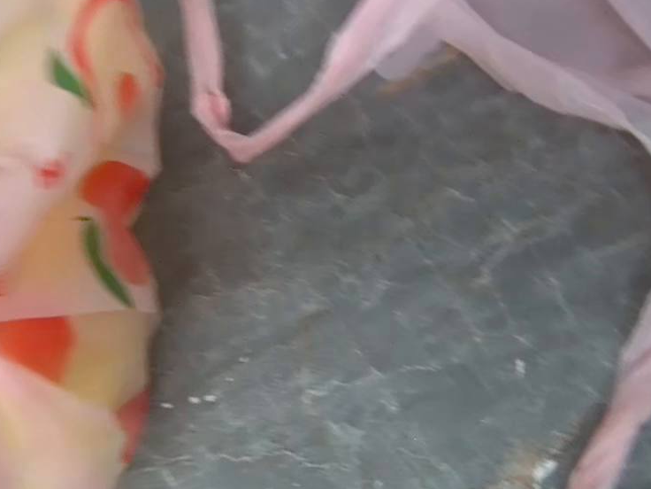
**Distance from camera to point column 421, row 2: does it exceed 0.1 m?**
Yep

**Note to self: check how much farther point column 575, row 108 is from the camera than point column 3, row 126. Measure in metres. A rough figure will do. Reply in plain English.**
From the camera, point column 575, row 108 is more distant than point column 3, row 126 by 0.09 m.

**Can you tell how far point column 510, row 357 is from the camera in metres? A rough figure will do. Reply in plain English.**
The image puts point column 510, row 357 at a depth of 0.26 m.

